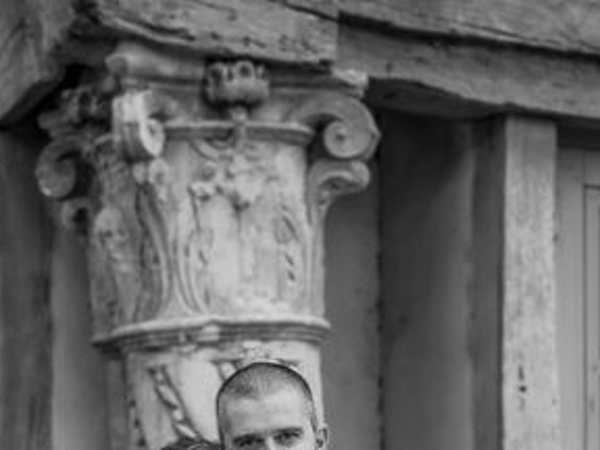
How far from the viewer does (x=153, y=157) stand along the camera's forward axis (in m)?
4.95

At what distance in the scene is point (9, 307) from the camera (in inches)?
216

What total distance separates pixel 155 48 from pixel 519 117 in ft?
3.12

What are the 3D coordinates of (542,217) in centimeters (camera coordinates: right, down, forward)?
(56, -2, 550)

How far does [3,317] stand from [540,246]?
4.07ft

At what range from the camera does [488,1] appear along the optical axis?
540 centimetres

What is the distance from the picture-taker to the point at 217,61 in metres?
5.04

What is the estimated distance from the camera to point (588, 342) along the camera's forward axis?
569cm

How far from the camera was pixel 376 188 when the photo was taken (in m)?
5.85

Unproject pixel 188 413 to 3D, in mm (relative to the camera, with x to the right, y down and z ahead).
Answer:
(-232, 392, 4968)

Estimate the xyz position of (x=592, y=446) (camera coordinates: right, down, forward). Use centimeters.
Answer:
(69, 52, 566)

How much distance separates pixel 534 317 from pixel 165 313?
3.11 ft

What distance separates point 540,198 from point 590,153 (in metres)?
0.29

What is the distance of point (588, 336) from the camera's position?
224 inches

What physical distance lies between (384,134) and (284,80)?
31.3 inches

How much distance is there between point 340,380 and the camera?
5742 millimetres

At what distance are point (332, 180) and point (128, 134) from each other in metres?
0.51

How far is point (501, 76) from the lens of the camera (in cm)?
543
